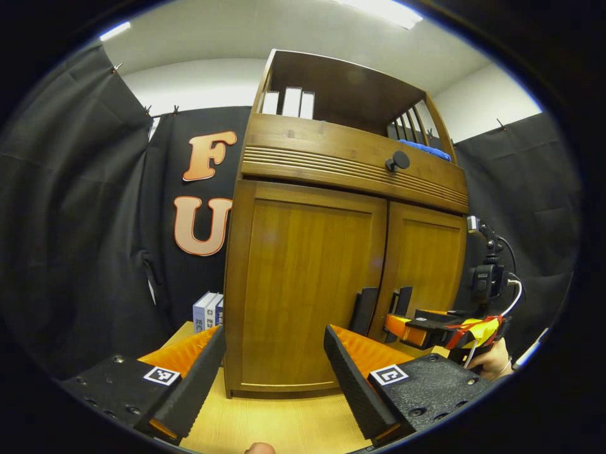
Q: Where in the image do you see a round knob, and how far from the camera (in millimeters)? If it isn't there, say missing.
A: <398, 161>, 287 mm
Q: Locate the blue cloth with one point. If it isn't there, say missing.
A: <426, 148>
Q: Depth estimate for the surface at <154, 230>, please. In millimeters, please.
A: It's 740 mm away.
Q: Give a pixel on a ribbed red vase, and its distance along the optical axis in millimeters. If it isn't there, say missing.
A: missing
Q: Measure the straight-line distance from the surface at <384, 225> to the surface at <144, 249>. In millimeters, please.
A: It's about 944 mm.
